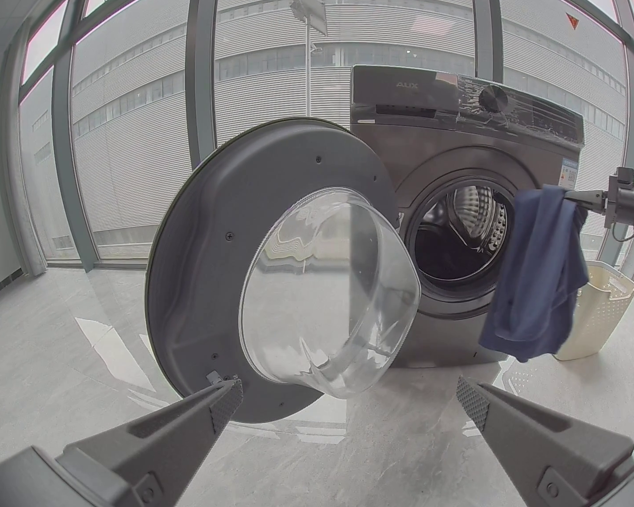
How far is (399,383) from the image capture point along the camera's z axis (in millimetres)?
638

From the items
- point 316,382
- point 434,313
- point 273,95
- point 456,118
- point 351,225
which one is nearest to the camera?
point 316,382

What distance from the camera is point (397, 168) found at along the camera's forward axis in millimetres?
441

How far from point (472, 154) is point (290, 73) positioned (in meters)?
1.07

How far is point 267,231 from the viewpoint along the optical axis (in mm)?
226

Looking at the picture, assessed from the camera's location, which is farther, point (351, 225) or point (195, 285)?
point (351, 225)

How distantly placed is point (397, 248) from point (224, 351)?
0.28 metres

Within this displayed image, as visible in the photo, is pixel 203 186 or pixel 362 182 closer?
pixel 203 186

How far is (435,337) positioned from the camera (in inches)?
23.64

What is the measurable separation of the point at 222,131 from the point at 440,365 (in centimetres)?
152.2

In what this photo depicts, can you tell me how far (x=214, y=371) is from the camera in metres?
0.21

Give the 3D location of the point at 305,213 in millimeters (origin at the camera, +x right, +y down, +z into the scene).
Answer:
(-13, -44, 252)

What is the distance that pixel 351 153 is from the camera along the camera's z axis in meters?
0.28

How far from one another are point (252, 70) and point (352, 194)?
1.23 meters

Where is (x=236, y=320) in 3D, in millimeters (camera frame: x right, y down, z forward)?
(-83, 67, 224)

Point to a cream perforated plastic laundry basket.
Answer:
(595, 316)

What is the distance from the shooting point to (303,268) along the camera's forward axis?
26.1cm

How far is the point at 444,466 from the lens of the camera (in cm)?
37.4
